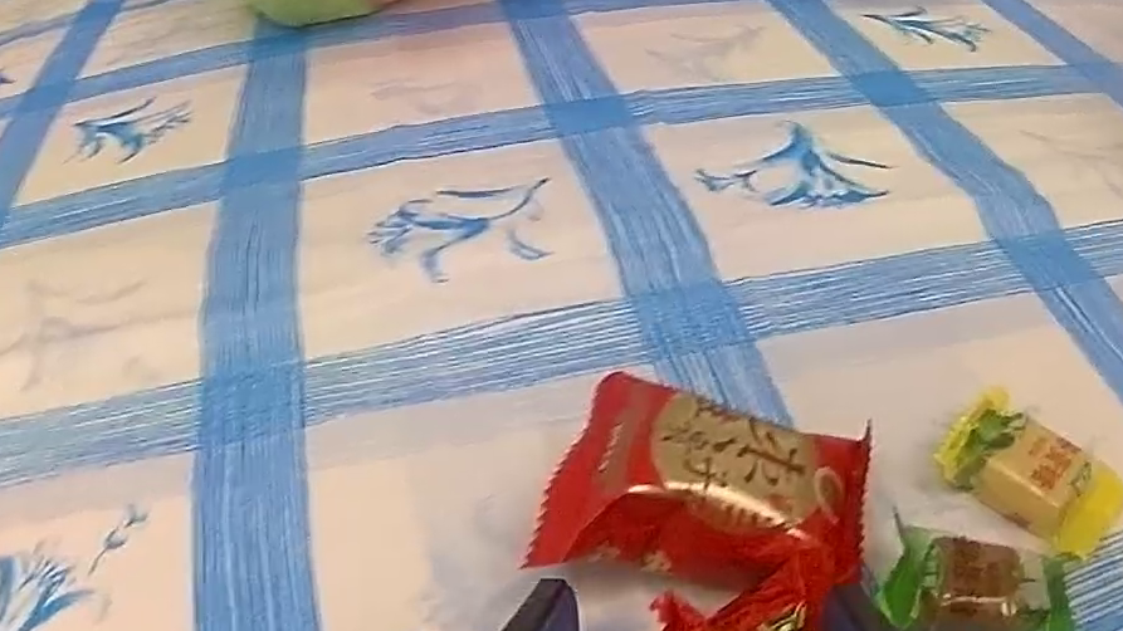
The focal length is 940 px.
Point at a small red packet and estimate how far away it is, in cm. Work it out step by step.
Location: (669, 482)
Edges: (557, 467), (864, 493)
Size in pixels = sqrt((864 - 557)^2 + (493 - 467)^2) = 308 px
Actual size ≈ 6.3 cm
Depth = focal length * actual size / size in pixels = 940 * 6.3 / 308 = 19.2 cm
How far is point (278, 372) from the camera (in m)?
0.225
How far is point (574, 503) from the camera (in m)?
0.182
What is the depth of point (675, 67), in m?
0.355
